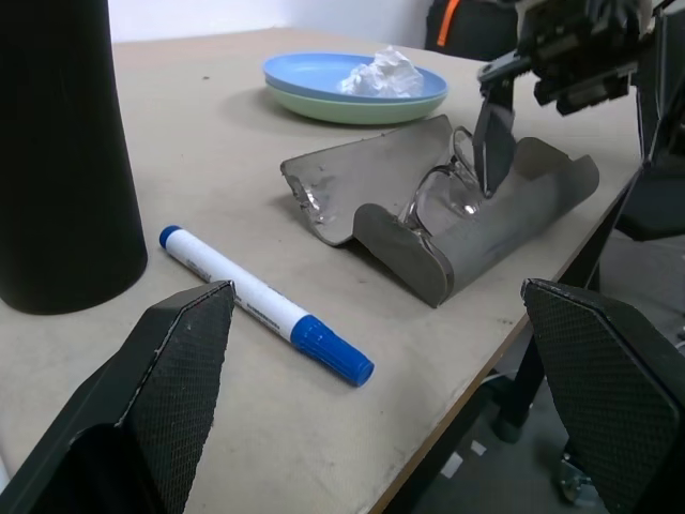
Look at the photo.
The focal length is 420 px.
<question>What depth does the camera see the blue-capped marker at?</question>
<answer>15.4 cm</answer>
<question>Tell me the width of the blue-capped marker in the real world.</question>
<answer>1.2 cm</answer>
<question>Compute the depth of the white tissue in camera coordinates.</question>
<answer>38.6 cm</answer>
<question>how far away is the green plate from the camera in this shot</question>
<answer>35.5 cm</answer>
